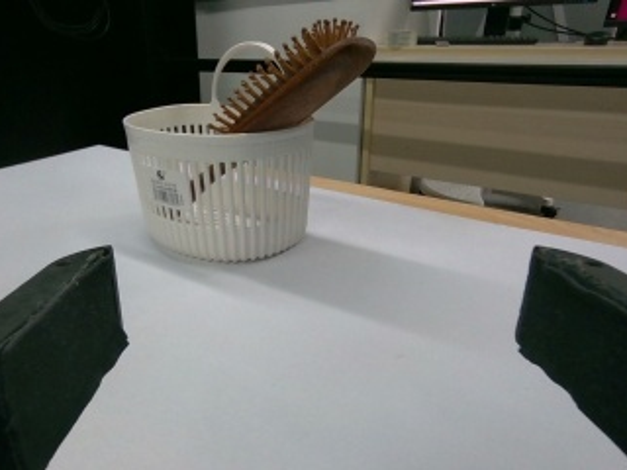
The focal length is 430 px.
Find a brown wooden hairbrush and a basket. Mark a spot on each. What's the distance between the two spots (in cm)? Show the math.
Brown wooden hairbrush: pixel (292, 85), depth ~ 25.8 cm
Basket: pixel (220, 181), depth ~ 30.0 cm
Gap across the image ~ 7.3 cm
Depth gap = 30.0 - 25.8 = 4.2 cm
Total distance = sqrt(gap across the image**2 + depth gap**2) = sqrt(7.3**2 + 4.2**2) = 8.4 cm
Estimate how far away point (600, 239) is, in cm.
39.9
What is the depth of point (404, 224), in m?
0.40
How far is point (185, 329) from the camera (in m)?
0.26
